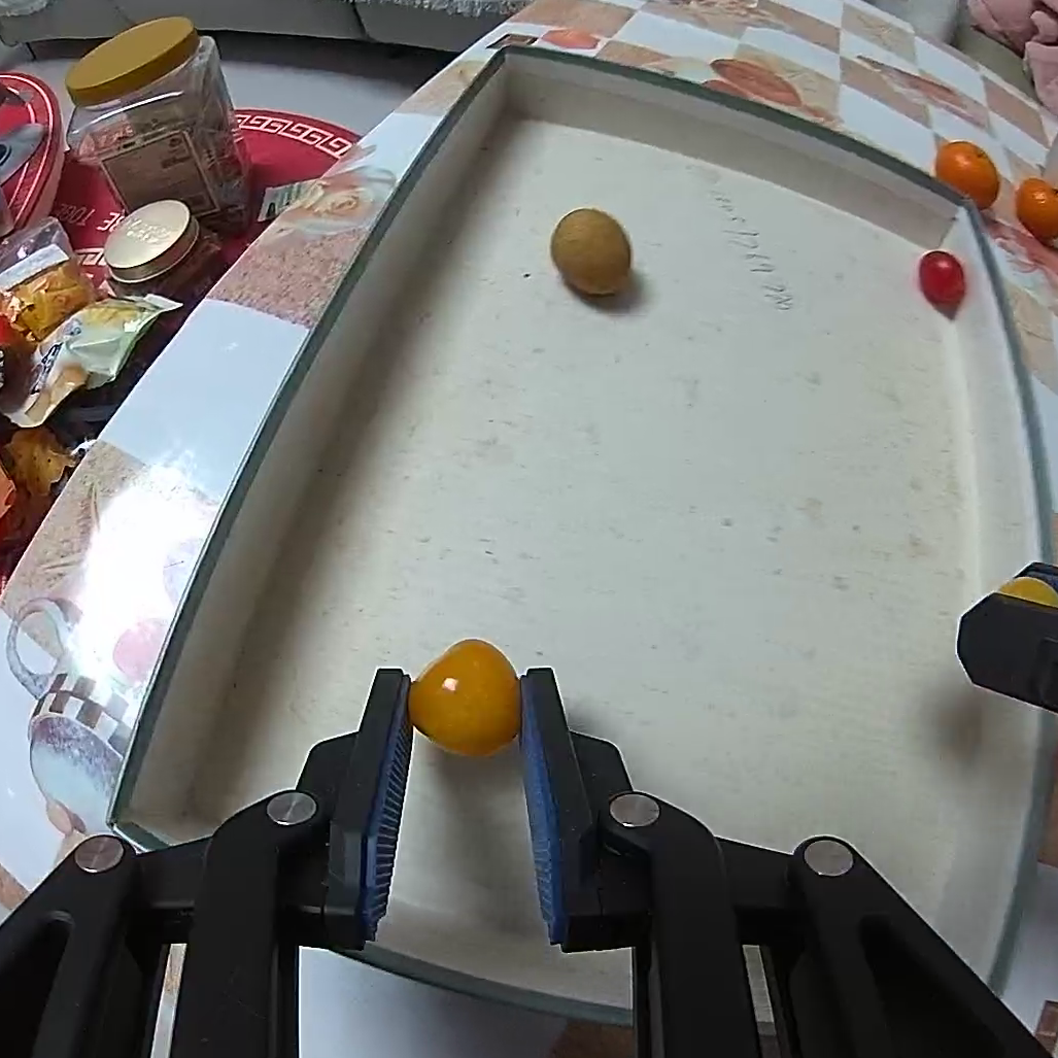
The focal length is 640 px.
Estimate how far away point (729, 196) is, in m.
0.210
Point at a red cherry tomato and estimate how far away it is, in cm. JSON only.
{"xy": [941, 277], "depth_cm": 18.3}
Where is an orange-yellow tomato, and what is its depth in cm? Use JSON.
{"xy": [467, 713], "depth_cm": 11.0}
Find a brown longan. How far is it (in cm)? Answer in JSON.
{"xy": [592, 251], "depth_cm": 17.0}
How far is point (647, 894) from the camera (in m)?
0.066
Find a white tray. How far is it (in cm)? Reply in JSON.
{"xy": [668, 461], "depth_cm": 16.5}
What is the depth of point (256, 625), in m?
0.151
